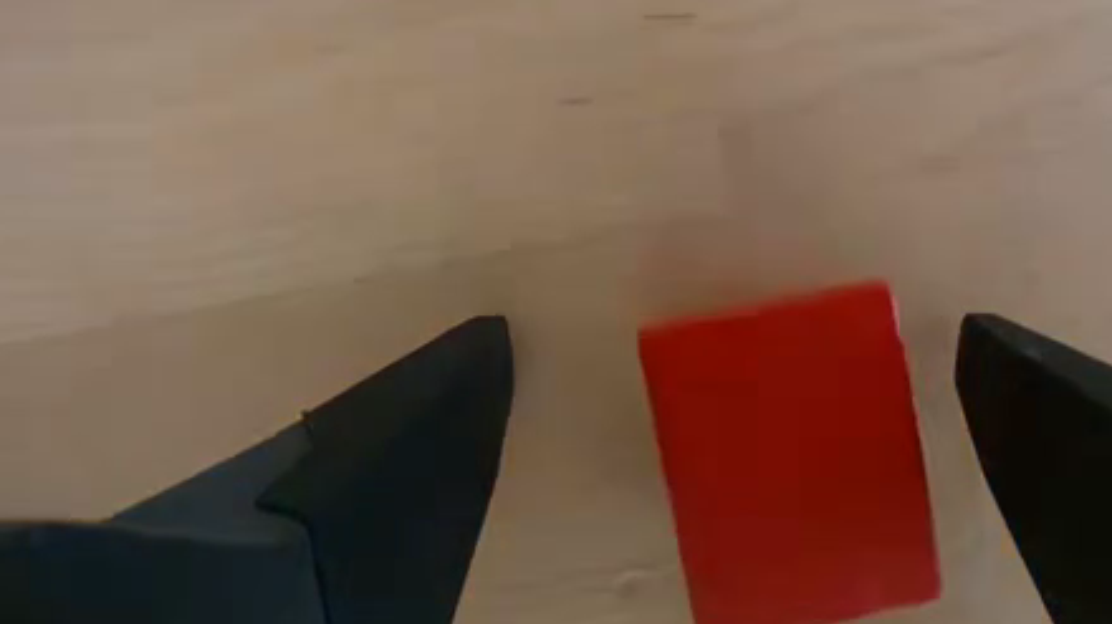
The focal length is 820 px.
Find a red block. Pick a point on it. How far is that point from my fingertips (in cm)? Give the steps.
Where the fingertips would meet: pixel (720, 355), depth: about 11.0 cm
Red block: pixel (789, 463), depth: about 8.5 cm
Forward = object depth - fingertip depth = 8.5 - 11.0 = -2.5 cm
Right of the fingertips: about 0.5 cm
Down from the fingertips: about 0.7 cm
Straight-line distance = sqrt(forward^2 + right^2 + down^2) = sqrt((-2.5)^2 + 0.5^2 + 0.7^2) = 2.6 cm
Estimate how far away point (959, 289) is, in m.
0.108
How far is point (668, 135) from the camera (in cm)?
10.1
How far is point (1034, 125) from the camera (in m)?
0.106
